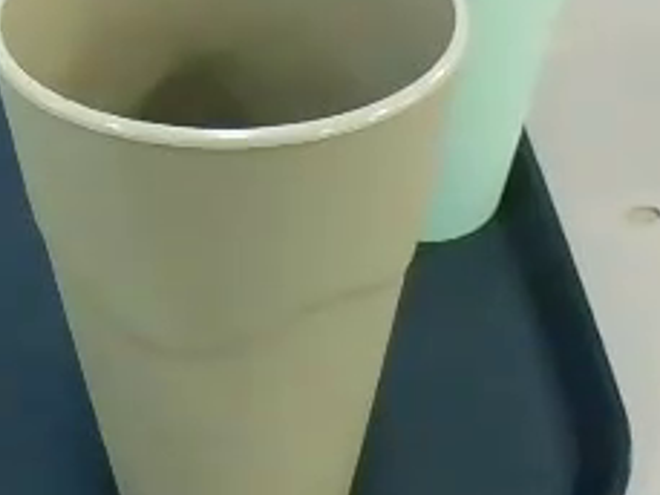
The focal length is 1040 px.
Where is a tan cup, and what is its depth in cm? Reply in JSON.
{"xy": [226, 73], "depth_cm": 22.7}
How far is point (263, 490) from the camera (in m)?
0.24
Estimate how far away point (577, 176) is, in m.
0.40
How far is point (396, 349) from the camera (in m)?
0.33
